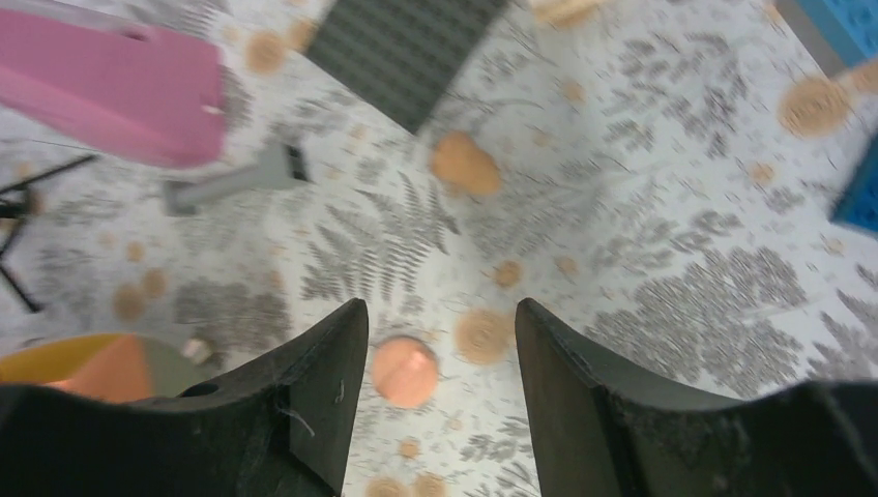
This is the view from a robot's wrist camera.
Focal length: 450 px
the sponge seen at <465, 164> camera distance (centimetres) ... 32
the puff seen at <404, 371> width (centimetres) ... 6
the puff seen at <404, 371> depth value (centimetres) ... 37
